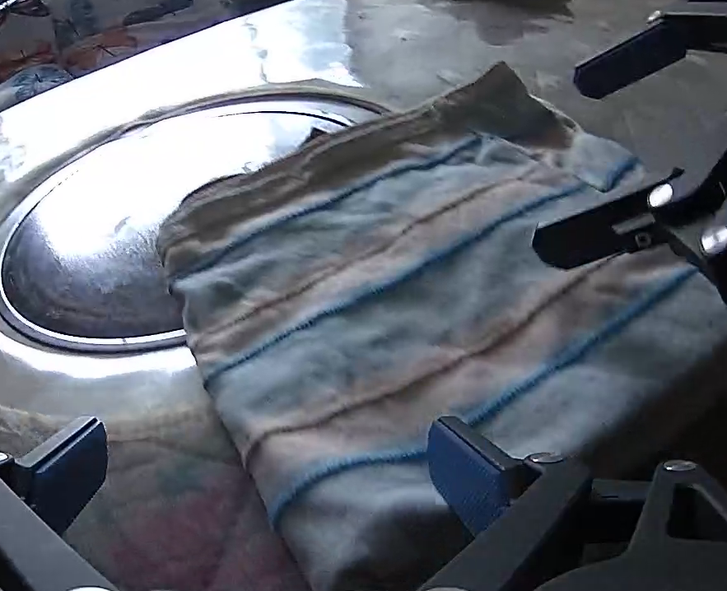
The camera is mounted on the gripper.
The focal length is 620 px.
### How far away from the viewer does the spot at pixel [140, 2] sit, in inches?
65.7 in

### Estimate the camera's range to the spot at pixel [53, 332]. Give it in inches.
10.1 in

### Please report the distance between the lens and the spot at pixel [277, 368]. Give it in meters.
0.193 m

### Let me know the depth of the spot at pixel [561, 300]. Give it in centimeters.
19.2 cm

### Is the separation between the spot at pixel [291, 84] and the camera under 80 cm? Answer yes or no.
Yes

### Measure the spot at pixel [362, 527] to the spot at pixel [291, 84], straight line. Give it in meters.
0.370 m

